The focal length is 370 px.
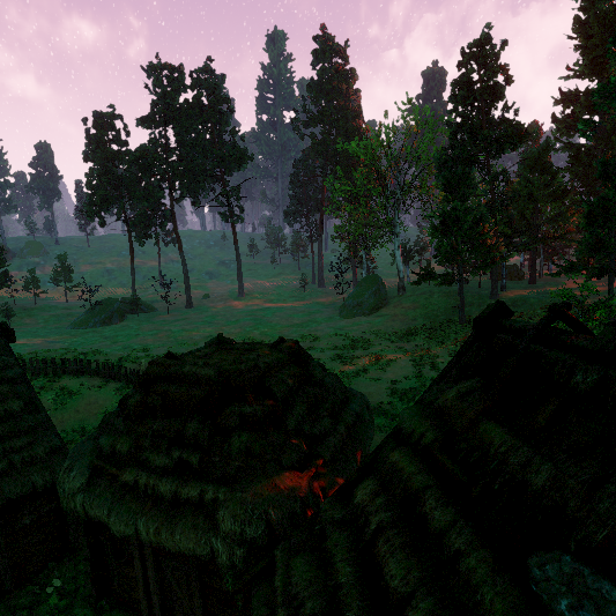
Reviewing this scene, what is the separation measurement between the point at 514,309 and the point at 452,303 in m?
6.58

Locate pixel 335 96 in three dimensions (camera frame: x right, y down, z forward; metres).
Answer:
(4.36, -34.24, 61.85)

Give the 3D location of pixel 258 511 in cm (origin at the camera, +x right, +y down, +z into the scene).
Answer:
(-95, 385, 680)

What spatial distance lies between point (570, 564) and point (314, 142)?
67.2 meters

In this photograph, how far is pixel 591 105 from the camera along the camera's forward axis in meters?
49.4

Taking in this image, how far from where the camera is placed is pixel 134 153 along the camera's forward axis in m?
52.1

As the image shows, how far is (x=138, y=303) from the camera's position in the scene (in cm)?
5326

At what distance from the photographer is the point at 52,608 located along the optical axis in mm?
9480

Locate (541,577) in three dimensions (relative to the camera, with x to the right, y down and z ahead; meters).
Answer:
(1.86, 2.16, 2.94)

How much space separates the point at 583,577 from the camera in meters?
2.78

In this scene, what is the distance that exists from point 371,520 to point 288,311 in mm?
46870

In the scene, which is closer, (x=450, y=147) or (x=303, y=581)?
(x=303, y=581)

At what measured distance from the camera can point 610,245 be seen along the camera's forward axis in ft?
83.0

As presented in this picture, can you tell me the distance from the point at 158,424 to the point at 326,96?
2574 inches

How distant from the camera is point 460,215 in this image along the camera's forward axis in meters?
31.8

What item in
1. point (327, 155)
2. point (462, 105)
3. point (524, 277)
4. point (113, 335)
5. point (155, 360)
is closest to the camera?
point (155, 360)

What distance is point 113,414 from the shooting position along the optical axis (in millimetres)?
9491

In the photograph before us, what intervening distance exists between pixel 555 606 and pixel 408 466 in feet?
7.93

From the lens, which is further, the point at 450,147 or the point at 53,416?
the point at 450,147

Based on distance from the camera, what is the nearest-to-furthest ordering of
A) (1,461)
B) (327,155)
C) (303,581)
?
(303,581), (1,461), (327,155)

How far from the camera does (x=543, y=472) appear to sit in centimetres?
366

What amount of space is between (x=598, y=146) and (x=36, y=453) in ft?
225

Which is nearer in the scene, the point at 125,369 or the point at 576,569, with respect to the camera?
the point at 576,569
